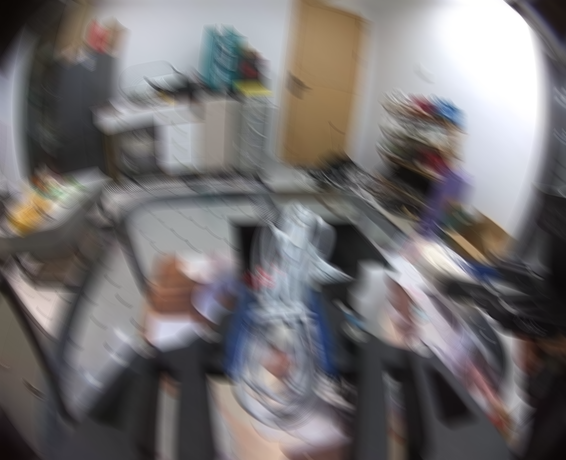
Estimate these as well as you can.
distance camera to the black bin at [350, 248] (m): 0.3
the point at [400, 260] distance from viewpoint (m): 0.4
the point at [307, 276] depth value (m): 0.1
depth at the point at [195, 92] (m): 1.5
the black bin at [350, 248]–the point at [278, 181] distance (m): 1.7
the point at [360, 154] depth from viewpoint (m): 2.4
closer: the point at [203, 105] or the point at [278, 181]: point at [203, 105]
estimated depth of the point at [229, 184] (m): 1.8
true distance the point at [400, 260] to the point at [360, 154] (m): 2.4
